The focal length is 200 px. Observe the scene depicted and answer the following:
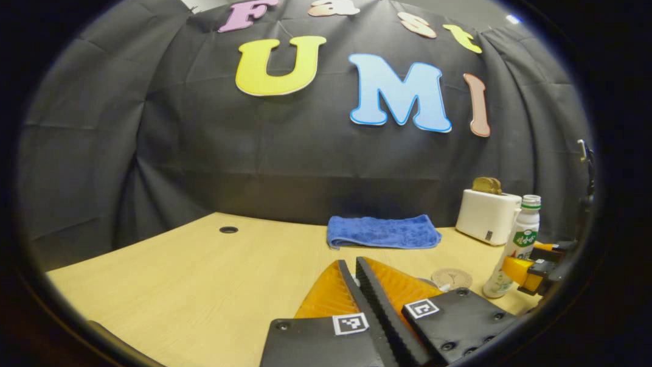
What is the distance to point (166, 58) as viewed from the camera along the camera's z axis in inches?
19.87

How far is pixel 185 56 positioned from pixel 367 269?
1089mm

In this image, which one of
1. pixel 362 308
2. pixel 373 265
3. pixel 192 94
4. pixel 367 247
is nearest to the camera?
pixel 362 308

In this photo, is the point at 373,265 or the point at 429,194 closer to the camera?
the point at 373,265

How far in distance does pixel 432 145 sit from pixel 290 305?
692mm

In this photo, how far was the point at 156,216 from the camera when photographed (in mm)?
617

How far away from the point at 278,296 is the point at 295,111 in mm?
622

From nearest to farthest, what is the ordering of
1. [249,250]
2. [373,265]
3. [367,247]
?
[373,265] < [249,250] < [367,247]

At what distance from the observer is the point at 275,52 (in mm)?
604

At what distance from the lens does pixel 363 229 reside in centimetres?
56.2

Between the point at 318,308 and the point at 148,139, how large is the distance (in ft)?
3.13

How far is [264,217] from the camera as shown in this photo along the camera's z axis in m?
0.68

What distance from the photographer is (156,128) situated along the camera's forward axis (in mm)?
555

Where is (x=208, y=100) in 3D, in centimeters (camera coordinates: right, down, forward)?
(-44.4, -36.4, 57.8)

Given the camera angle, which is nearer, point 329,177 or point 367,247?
point 367,247

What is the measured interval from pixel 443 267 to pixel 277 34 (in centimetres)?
113.1

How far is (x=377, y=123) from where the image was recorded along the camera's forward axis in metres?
0.62

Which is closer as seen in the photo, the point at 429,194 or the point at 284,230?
the point at 284,230

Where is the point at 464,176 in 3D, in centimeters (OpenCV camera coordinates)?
(56.2, -2.3, 62.7)

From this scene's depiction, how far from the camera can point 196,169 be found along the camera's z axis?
62.5 cm

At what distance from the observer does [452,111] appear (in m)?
0.60

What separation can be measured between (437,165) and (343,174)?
35.9 centimetres

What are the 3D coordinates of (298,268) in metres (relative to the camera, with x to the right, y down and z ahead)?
(-0.052, 0.205, 0.370)
